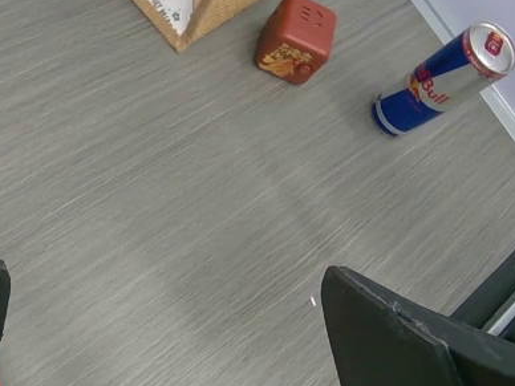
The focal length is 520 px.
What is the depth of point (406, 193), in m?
0.535
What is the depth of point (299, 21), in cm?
48.1
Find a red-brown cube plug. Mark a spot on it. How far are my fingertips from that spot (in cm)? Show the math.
Where the fingertips would meet: pixel (170, 275), depth ≈ 14.9 cm
Red-brown cube plug: pixel (295, 37), depth ≈ 47.4 cm
Forward = object depth − fingertip depth = 47.4 − 14.9 = 32.5 cm
Right of the fingertips ≈ 10.7 cm
Down from the fingertips ≈ -17.7 cm
Distance = √(forward² + right² + down²) = √(32.5² + 10.7² + (-17.7)²) = 38.5 cm
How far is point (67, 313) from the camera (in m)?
0.397
